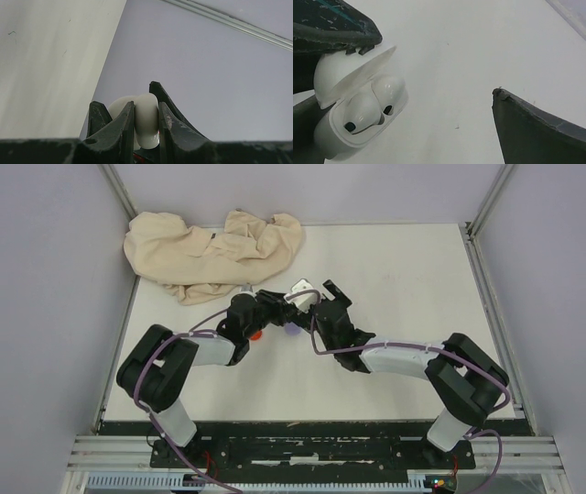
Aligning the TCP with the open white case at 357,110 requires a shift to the left.
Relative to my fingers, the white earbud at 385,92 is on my left.
